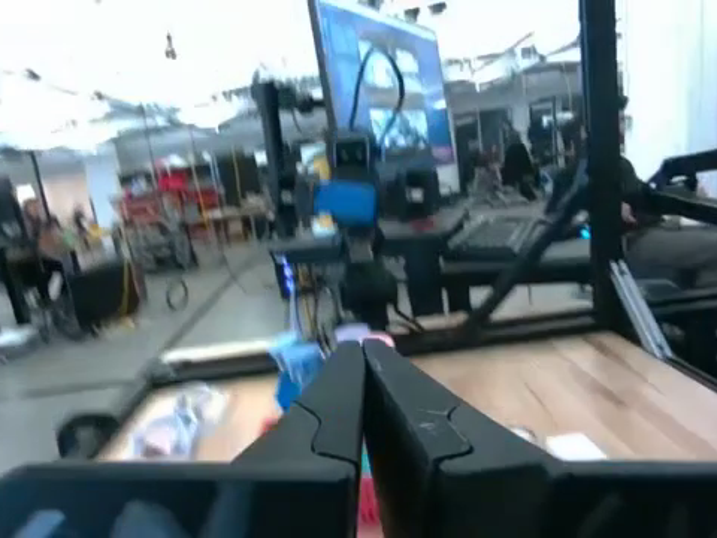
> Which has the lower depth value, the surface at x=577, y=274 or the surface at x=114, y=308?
The surface at x=577, y=274 is nearer the lens.
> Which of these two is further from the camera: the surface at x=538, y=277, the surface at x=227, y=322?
The surface at x=227, y=322 is the farther one.
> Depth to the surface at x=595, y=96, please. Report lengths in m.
Roughly 0.69 metres from the viewpoint.
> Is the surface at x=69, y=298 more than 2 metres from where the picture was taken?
yes
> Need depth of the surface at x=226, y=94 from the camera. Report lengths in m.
That's 4.70 metres.
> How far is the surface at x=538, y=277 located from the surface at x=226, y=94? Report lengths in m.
4.42 metres
